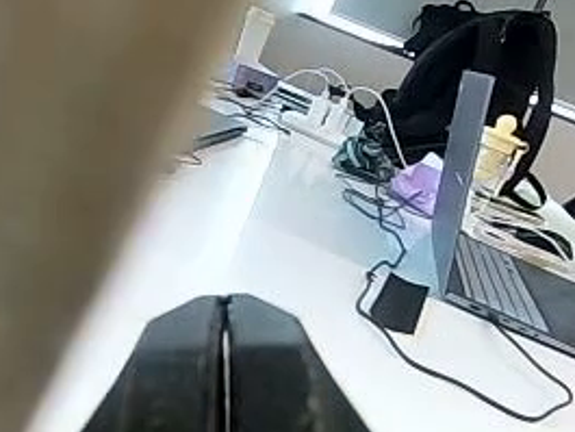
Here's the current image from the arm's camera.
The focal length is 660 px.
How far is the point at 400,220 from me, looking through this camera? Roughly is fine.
About 98 centimetres
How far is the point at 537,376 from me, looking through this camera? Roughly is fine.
About 63 centimetres
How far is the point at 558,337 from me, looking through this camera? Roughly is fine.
About 73 centimetres
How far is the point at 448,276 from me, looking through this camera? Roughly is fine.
About 75 centimetres
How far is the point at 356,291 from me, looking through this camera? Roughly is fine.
About 65 centimetres
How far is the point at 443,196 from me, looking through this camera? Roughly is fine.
About 91 centimetres
